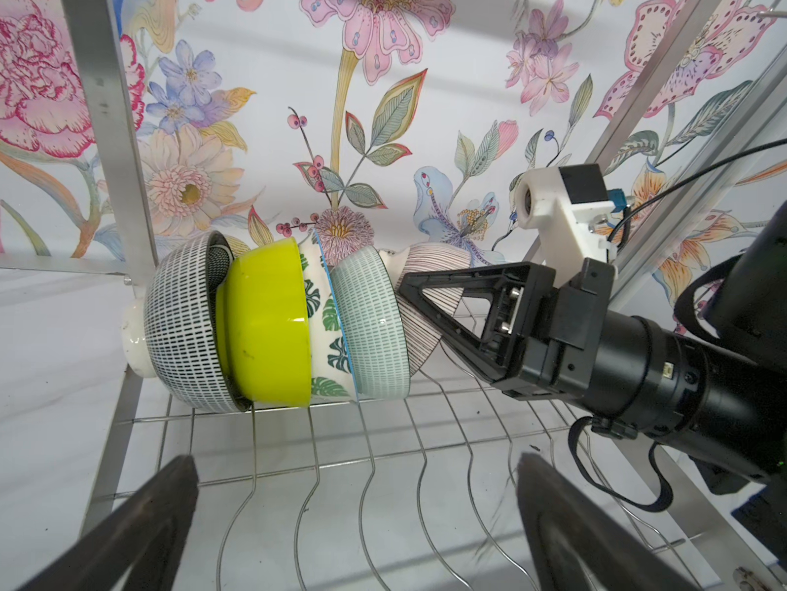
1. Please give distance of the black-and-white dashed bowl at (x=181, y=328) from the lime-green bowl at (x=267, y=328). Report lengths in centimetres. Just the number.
4.3
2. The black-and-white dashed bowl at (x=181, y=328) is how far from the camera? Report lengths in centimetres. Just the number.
17.2
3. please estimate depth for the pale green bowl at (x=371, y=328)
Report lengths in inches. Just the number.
8.2
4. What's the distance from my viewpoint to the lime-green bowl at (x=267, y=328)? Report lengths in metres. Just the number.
0.187
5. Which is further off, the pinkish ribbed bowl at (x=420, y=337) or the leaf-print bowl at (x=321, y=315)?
pinkish ribbed bowl
